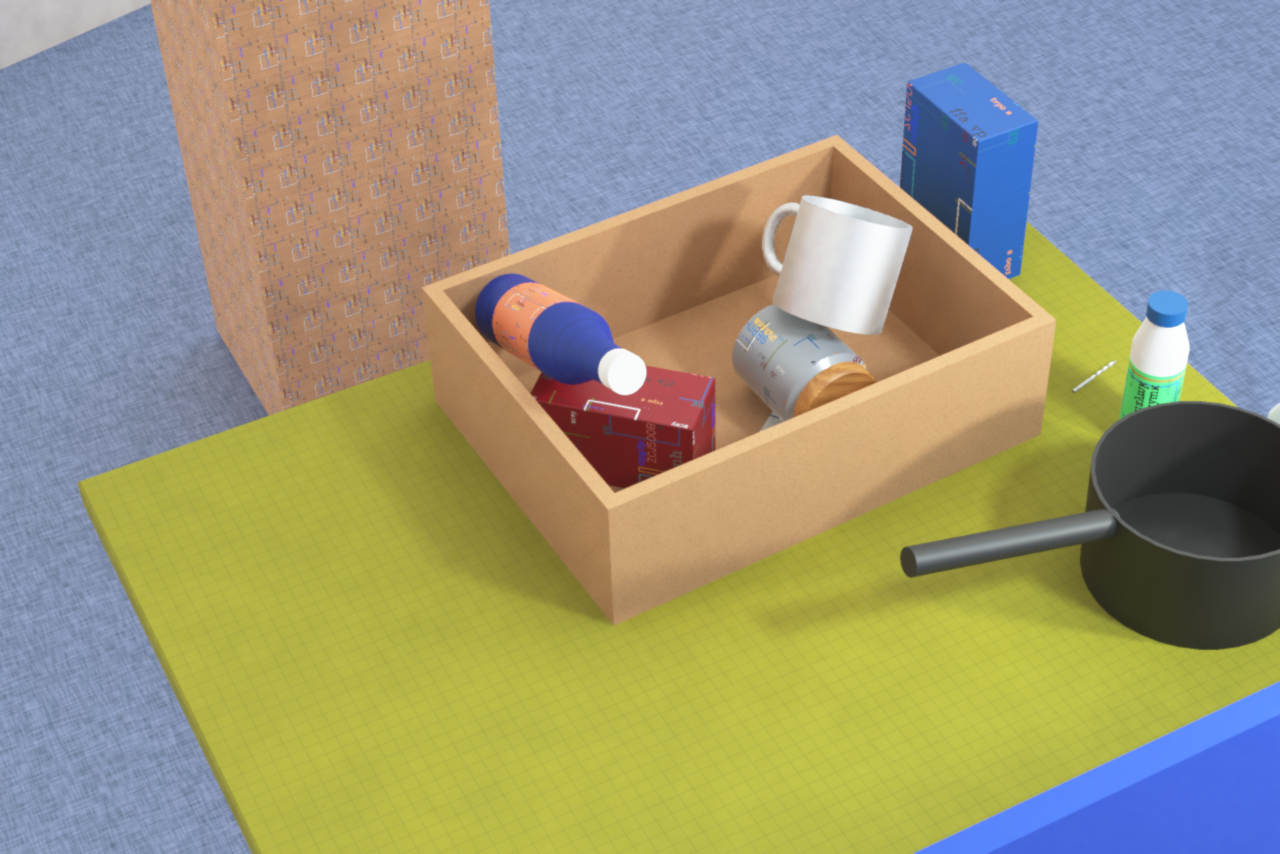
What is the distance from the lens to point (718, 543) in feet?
5.234

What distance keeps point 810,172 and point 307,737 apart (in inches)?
26.28

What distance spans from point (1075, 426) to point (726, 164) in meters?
1.966

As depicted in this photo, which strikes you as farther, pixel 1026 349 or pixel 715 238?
pixel 715 238

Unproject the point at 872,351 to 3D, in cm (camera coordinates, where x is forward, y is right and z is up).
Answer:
(181.1, 19.7, 6.4)

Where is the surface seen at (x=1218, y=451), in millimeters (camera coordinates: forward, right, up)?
(1637, 444, -19)

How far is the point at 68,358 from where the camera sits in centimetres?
329.9

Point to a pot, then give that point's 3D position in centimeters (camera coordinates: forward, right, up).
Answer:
(1177, 502), at (166.4, 41.9, -5.9)

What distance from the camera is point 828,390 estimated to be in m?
1.674

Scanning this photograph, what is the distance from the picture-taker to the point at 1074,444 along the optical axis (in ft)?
5.651

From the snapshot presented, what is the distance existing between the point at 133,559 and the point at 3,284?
75.93 inches

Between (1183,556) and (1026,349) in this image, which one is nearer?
(1183,556)

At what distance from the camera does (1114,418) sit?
1745 millimetres

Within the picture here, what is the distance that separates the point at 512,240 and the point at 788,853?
85.50 inches

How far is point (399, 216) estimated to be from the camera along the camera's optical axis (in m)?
2.953

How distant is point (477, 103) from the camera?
2.901 meters

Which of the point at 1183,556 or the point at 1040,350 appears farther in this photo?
the point at 1040,350

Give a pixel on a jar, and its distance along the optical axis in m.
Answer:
(796, 363), 1.687 m

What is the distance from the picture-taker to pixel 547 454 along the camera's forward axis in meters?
1.580
